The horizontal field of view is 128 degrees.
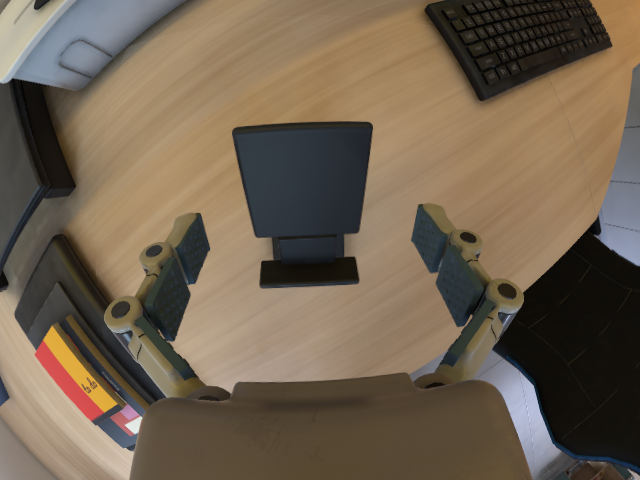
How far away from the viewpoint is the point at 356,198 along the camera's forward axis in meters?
0.16

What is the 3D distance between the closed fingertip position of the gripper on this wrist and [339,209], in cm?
3.6

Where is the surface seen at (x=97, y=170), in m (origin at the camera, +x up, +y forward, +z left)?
(0.089, 0.280, 0.284)

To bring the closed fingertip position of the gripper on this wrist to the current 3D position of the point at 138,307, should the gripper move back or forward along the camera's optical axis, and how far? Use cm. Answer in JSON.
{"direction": "back", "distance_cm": 6.0}

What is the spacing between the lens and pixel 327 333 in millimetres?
333

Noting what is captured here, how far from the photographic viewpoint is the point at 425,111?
28.8cm

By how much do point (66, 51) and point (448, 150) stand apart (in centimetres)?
45.7

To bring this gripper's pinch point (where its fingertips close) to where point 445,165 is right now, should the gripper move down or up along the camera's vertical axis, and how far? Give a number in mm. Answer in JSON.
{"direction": "up", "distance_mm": 79}

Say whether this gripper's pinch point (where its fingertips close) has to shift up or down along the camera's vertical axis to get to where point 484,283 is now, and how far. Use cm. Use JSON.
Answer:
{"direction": "down", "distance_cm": 2.3}

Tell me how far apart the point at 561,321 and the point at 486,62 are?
493 mm

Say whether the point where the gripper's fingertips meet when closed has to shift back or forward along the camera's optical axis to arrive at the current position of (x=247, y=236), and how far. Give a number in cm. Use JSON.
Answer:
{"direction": "forward", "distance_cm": 16.7}

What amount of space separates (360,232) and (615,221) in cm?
175.1

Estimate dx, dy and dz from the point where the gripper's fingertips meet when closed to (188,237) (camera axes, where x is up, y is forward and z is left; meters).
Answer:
(-0.006, -0.024, 0.053)

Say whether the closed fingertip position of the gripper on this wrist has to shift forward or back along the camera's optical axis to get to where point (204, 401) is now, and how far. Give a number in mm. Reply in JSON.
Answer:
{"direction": "back", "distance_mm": 92}

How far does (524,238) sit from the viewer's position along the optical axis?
0.32 m

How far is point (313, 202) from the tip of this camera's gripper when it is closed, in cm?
2.9

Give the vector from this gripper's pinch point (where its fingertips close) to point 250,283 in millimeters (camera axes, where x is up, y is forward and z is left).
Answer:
(-57, 177, 74)

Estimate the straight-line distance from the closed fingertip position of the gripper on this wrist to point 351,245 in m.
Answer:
0.18

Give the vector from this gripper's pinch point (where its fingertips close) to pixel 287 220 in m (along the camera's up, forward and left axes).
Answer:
(0.005, 0.035, 0.015)

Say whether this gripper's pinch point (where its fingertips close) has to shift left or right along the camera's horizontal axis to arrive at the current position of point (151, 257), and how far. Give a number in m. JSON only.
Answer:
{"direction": "left", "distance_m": 0.063}
